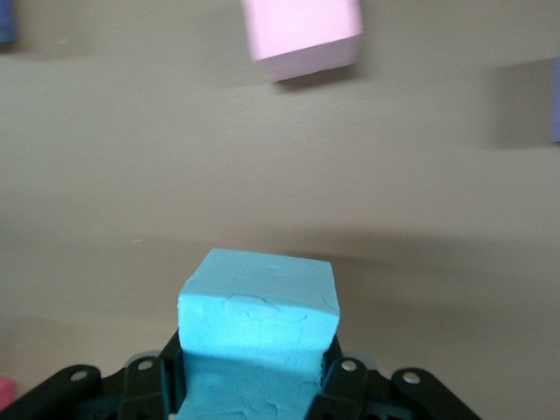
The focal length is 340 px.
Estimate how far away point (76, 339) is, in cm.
32.4
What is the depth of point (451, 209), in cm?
26.5
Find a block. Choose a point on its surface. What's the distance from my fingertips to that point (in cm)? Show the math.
Where the fingertips would meet: at (259, 334), depth ≈ 16.4 cm
Block: at (259, 314), depth ≈ 12.4 cm
Ahead = object depth − fingertip depth = 12.4 − 16.4 = -4.0 cm
Right of the fingertips ≈ 0.2 cm
Down from the fingertips ≈ -2.2 cm
Straight-line distance = √(ahead² + right² + down²) = √((-4.0)² + 0.2² + (-2.2)²) = 4.6 cm
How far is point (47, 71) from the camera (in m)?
0.294
